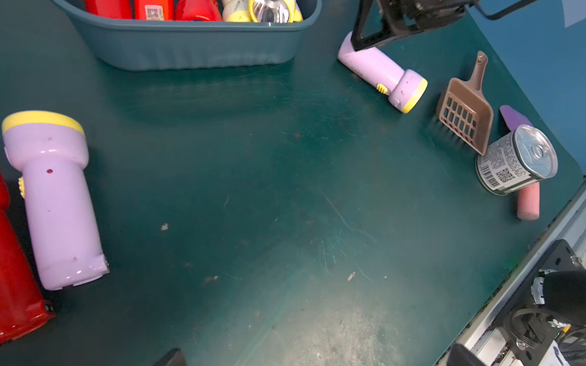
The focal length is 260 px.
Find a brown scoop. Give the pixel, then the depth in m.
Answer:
(466,116), 0.368 m

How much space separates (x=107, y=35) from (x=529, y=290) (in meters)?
0.515

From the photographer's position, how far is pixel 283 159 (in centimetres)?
28.7

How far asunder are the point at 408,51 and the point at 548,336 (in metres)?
0.405

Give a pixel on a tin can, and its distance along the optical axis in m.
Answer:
[518,161], 0.301 m

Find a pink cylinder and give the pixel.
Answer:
[528,202]

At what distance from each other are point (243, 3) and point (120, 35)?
11.7 cm

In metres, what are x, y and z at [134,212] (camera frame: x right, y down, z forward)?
(-0.135, 0.024, 0.238)

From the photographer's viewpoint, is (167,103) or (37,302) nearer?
(37,302)

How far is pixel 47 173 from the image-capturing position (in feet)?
0.646

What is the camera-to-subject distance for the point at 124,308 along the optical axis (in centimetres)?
21.6

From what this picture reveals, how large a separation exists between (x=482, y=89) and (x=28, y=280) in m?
0.580

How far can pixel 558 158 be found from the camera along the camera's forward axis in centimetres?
41.8

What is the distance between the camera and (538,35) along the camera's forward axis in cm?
41.1

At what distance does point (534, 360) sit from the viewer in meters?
0.276

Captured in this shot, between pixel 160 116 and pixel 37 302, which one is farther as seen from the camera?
pixel 160 116

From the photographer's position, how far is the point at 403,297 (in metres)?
0.274

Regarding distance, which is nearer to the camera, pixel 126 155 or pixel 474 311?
pixel 126 155

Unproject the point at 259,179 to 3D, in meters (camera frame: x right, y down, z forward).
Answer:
(-0.033, -0.002, 0.274)

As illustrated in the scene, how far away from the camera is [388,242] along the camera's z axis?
28.9cm
